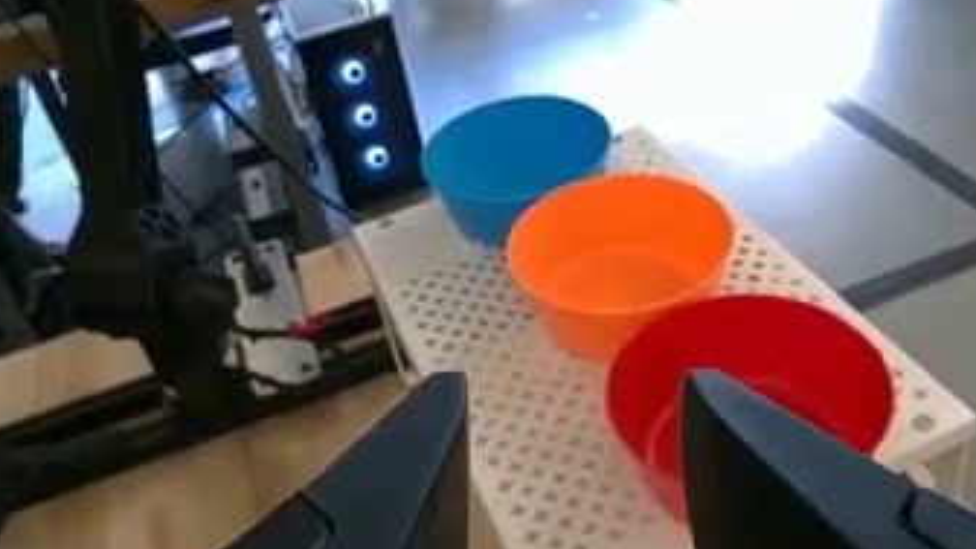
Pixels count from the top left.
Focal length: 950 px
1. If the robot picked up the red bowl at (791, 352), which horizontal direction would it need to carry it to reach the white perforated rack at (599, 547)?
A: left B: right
A
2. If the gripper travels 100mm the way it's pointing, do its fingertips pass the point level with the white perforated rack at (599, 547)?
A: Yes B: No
B
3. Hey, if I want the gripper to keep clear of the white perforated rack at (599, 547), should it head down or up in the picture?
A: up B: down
A
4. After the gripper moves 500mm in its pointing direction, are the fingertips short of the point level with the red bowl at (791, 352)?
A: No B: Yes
A
